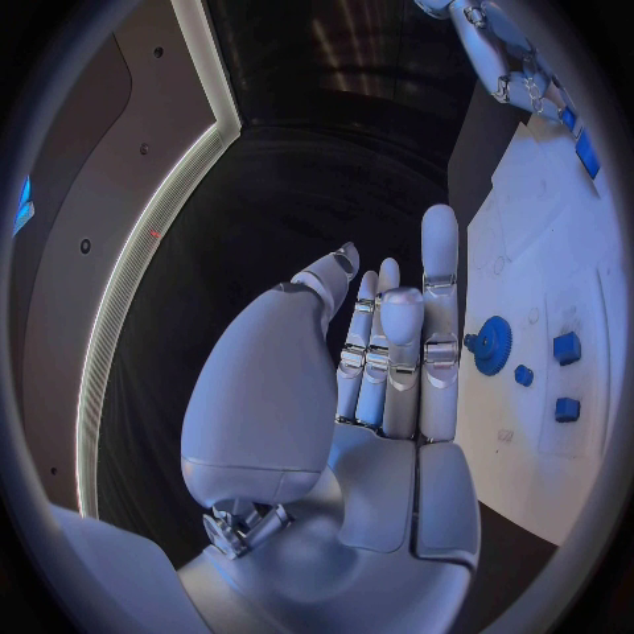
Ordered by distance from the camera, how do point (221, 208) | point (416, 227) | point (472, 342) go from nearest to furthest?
1. point (472, 342)
2. point (416, 227)
3. point (221, 208)

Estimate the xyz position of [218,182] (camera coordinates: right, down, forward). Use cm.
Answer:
(-73.1, -78.1, 103.9)

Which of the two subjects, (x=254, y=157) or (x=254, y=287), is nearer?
(x=254, y=287)

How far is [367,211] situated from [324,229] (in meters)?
0.203

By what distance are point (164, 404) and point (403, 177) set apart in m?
1.526

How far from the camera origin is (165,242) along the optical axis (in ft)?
3.278

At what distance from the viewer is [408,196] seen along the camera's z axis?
2.284ft

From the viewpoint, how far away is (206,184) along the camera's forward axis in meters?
1.083

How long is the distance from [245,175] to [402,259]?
3.454ft

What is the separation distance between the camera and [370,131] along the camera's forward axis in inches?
32.20

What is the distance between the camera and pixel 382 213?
703mm

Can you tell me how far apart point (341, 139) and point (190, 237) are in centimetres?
106.0

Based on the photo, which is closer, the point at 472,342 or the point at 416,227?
the point at 472,342

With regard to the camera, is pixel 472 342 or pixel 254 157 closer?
pixel 472 342

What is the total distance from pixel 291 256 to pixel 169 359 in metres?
0.763

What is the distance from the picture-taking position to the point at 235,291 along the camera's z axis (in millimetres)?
746

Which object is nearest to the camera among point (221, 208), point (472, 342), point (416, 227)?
point (472, 342)

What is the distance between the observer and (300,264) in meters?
0.716

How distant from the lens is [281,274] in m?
0.723

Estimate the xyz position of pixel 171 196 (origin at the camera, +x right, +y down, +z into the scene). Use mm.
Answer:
(-1175, -768, 1000)

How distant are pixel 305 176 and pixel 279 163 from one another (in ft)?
0.808

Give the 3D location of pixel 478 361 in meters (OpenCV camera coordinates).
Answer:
(0.203, 0.045, 0.171)

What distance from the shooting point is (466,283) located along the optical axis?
0.885 ft
